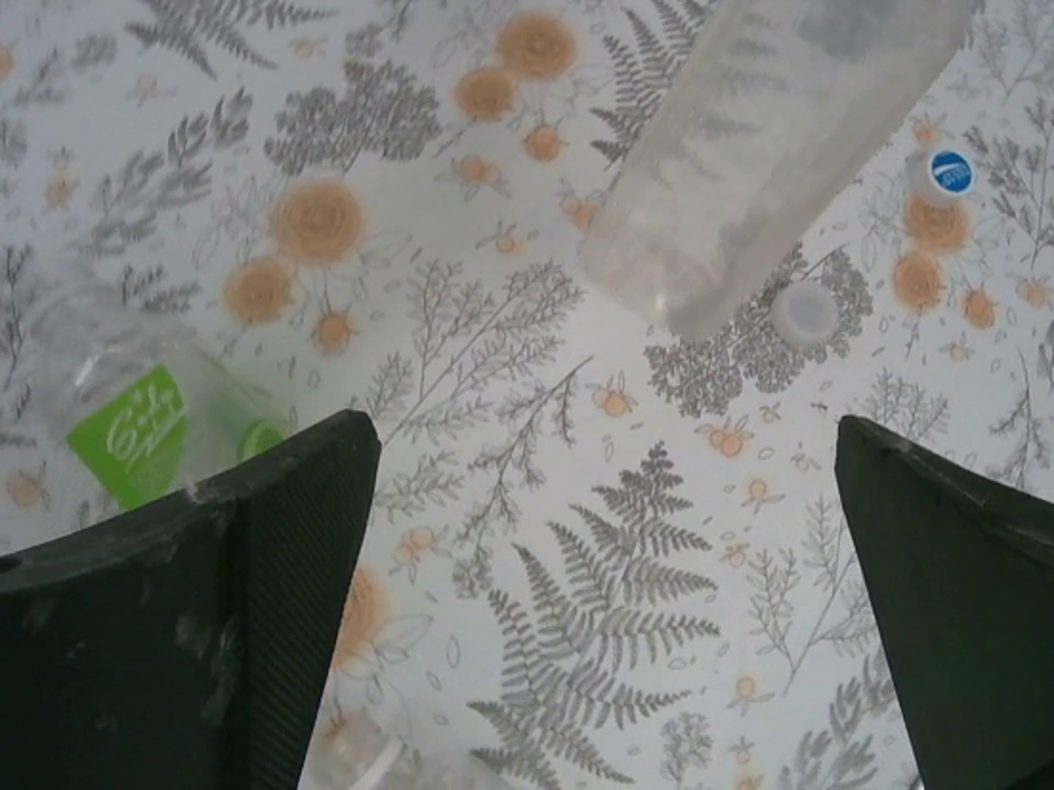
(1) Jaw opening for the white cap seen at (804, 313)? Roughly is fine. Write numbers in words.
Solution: Three centimetres
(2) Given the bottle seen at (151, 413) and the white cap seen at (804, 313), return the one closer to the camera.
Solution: The bottle
